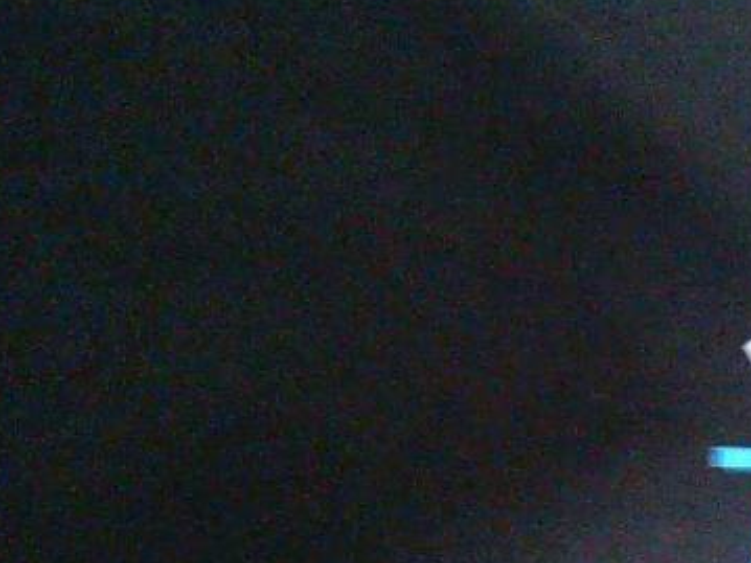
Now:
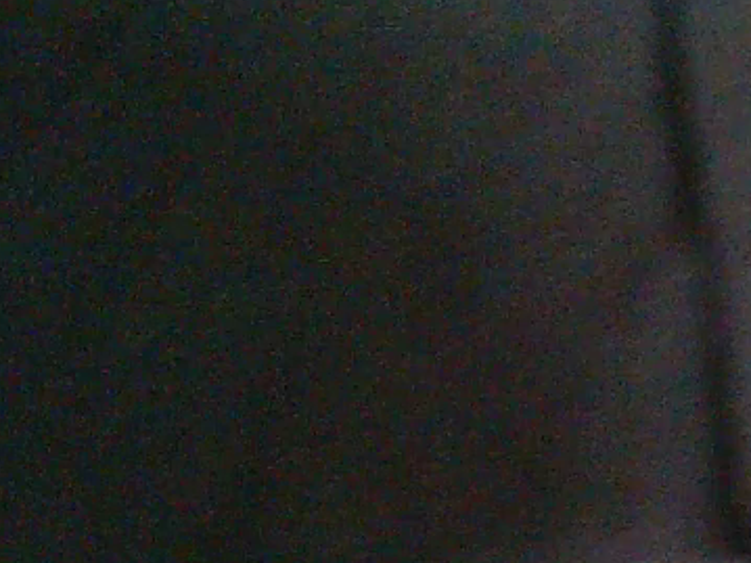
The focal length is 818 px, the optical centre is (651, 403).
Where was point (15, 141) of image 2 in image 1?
out of view
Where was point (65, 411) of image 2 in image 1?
out of view
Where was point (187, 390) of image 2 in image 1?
out of view
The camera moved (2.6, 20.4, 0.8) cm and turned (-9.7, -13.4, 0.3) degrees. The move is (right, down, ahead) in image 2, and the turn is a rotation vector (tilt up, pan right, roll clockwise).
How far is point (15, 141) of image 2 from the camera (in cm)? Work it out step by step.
In image 1: out of view, so can't triangulate
Depth by eye ≈ 10.2 cm
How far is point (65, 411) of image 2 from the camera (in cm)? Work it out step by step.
In image 1: out of view, so can't triangulate
Depth by eye ≈ 10.6 cm
